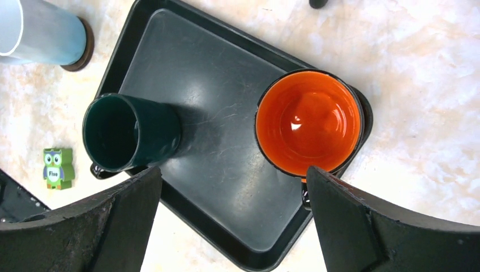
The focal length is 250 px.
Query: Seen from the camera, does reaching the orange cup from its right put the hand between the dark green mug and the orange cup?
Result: no
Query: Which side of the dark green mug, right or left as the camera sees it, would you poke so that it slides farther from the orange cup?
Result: right
